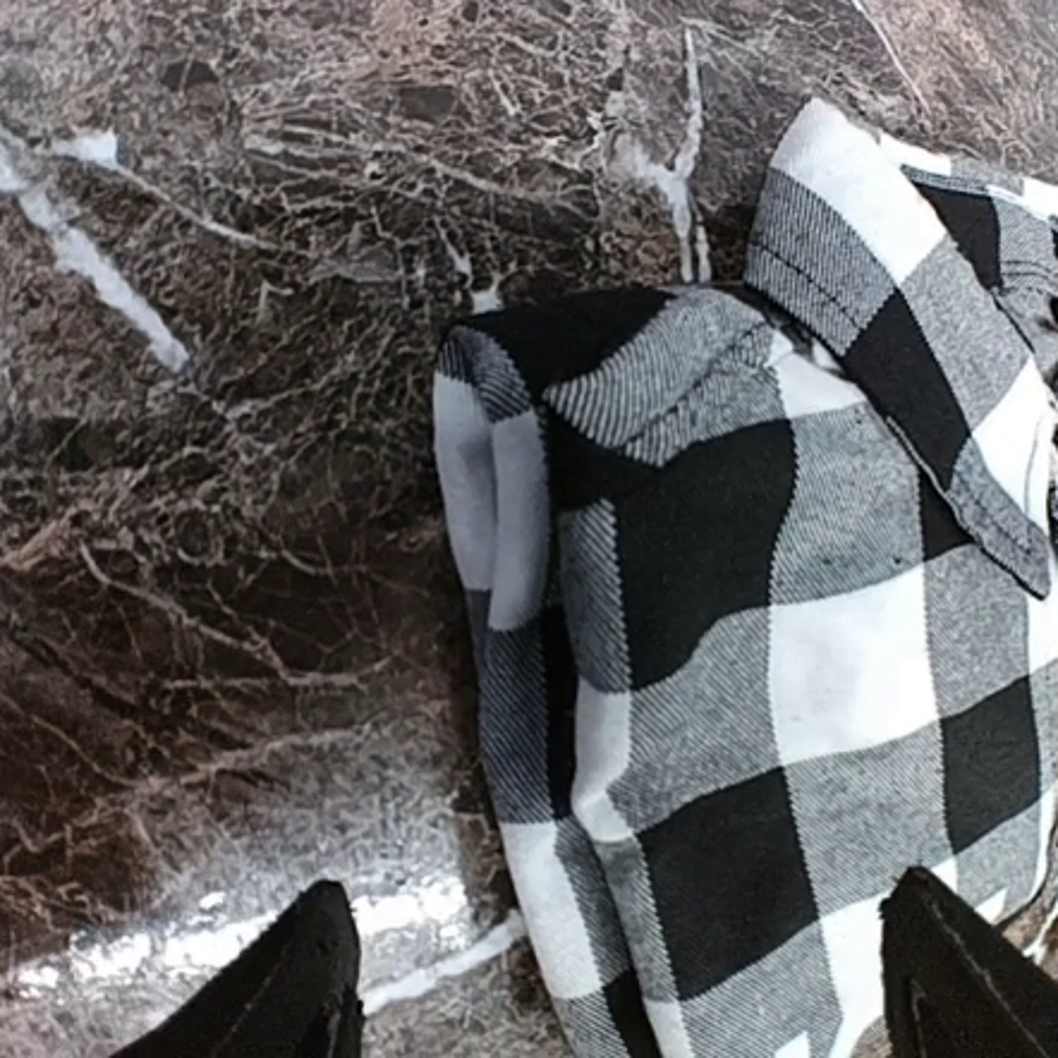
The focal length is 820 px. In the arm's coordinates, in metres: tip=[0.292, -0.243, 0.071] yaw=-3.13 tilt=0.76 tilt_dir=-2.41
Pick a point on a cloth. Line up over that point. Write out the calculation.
Cloth: pixel (829, 544)
Spot straight below the gripper: (431, 796)
Offset right in the image: about 0.060 m
Offset up in the image: about 0.046 m
Image right, in the arm's axes = (cos(yaw), sin(yaw)) = (cos(-3.13), sin(-3.13)) = (-1.000, -0.012)
Image up, in the arm's axes = (-sin(yaw), cos(yaw)) = (0.012, -1.000)
Move = offset right * image right + offset up * image up = 0.060 * (-1.000, -0.012) + 0.046 * (0.012, -1.000) = (-0.059, -0.047) m
New position = tip + move = (0.292, -0.243) + (-0.059, -0.047) = (0.233, -0.290) m
Length of the move = sqrt((-0.059)^2 + (-0.047)^2) = 0.075 m
Lined up before the move (within 0.02 m)? 0.075 >= 0.02, so no
